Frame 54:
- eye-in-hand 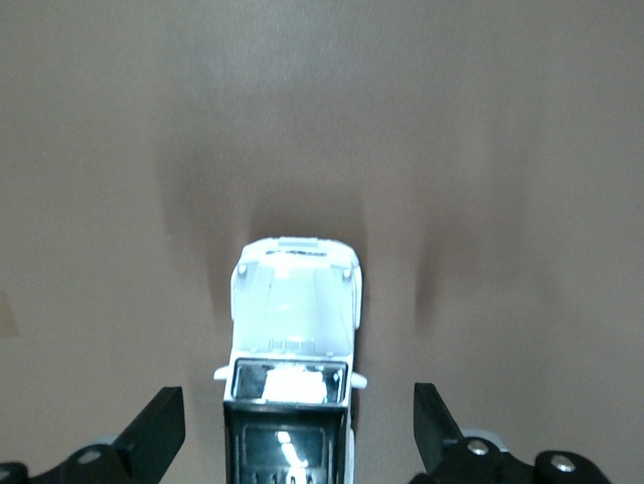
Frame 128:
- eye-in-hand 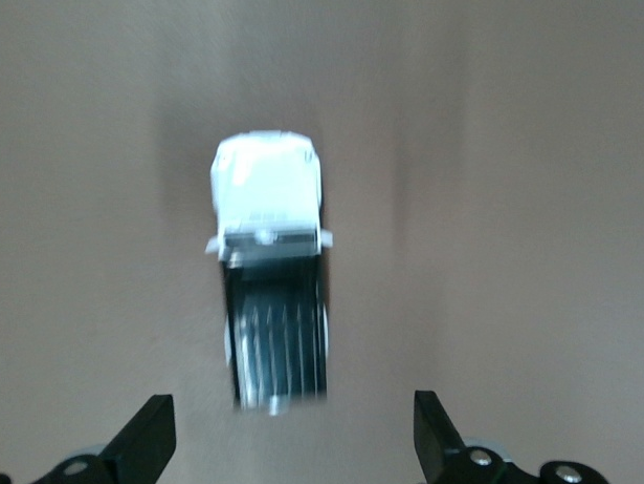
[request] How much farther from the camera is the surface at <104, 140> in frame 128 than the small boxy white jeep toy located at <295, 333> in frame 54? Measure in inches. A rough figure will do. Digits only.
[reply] 2
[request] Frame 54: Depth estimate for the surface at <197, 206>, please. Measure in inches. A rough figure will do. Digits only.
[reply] 7
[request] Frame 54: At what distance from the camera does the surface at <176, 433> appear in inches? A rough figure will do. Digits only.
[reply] 6
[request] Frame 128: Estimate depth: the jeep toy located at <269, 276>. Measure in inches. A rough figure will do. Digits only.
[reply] 7
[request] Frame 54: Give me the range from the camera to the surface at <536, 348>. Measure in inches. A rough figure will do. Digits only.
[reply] 7
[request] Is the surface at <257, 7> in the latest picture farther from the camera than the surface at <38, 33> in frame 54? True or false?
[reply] True
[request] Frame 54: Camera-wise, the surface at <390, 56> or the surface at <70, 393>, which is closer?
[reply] surface at <390, 56>
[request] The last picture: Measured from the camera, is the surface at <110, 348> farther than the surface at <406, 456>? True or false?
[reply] False
